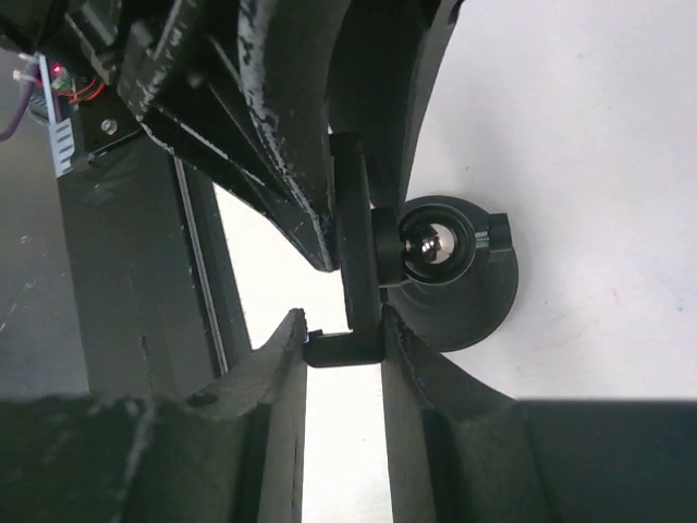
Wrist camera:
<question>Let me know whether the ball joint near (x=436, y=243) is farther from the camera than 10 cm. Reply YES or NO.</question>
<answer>YES</answer>
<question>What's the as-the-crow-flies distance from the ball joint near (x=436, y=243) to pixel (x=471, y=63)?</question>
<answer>Around 24.0 cm</answer>
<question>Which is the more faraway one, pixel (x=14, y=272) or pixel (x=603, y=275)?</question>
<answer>Pixel (x=14, y=272)</answer>
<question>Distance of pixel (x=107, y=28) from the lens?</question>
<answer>Around 10.4 cm</answer>
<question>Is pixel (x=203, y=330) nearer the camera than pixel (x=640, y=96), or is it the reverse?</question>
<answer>Pixel (x=640, y=96)</answer>
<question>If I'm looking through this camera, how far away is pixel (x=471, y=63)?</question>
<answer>Around 32.2 cm</answer>
